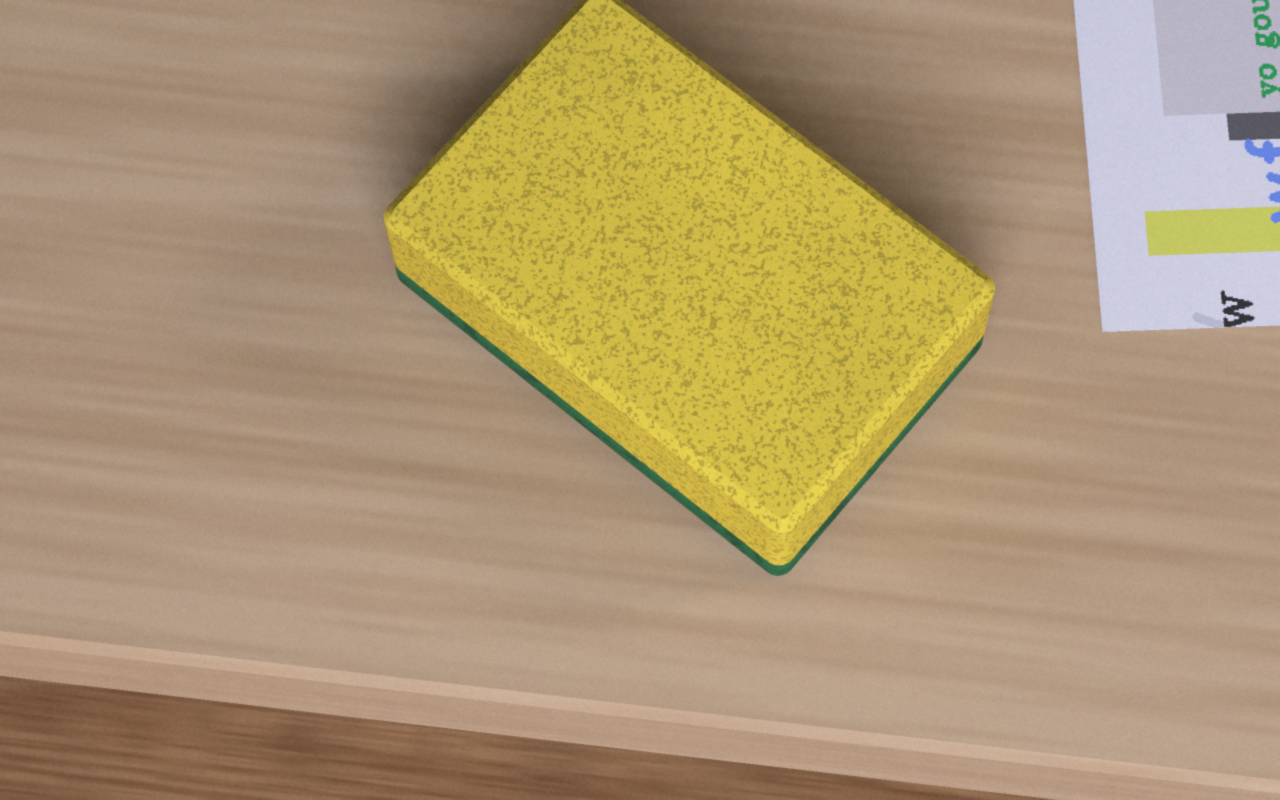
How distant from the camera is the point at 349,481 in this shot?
595 millimetres

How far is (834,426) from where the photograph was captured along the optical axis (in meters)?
0.564

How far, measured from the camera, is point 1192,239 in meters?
0.608

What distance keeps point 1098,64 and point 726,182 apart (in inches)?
3.49

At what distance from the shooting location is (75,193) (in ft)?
2.019

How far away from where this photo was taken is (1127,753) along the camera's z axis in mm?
575

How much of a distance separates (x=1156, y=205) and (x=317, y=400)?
167 millimetres

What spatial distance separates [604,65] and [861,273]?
0.063 m

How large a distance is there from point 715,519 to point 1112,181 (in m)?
0.106

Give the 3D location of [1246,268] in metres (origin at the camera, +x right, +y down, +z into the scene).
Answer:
(0.117, -0.025, 0.606)

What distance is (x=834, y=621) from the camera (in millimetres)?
584

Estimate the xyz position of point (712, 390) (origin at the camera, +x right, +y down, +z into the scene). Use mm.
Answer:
(13, -2, 567)

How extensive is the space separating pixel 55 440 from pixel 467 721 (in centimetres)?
9.5

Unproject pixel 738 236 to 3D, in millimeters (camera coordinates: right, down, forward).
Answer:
(18, -30, 577)

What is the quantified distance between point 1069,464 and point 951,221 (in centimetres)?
5.4

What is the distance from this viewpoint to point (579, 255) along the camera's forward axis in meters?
0.576

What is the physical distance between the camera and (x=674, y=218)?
22.78 inches

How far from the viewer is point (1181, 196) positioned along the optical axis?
24.06 inches
